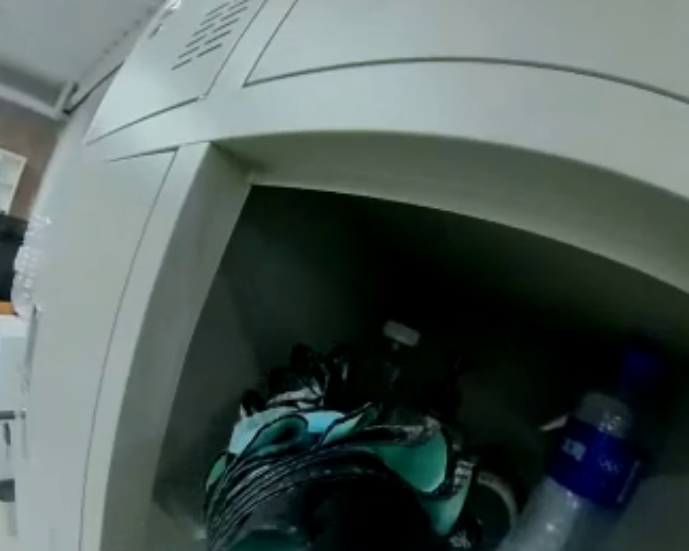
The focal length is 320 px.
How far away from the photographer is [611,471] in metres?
0.15

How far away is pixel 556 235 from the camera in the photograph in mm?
90

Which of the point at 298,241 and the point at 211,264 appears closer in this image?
the point at 211,264

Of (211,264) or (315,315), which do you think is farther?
(315,315)

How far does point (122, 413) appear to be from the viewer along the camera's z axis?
128 millimetres

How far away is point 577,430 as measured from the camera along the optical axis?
187 millimetres

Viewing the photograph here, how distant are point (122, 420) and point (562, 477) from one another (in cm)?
28.5

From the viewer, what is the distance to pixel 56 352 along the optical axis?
20.1cm

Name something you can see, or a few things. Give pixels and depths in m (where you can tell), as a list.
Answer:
- folded teal-and-black umbrella (332, 471)
- open locker (294, 269): 0.244 m
- water bottle (594, 471)

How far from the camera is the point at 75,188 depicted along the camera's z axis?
283 mm

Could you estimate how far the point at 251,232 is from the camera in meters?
0.21

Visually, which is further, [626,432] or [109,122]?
[109,122]

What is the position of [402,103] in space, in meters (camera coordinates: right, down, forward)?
(0.017, -0.052, 0.096)

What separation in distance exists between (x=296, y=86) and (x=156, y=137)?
114 millimetres

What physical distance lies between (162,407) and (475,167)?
0.560ft

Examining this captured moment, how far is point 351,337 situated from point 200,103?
22.6 cm

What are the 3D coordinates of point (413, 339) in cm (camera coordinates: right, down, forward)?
(7.2, 6.4, 32.6)

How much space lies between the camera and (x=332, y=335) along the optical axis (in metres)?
0.29
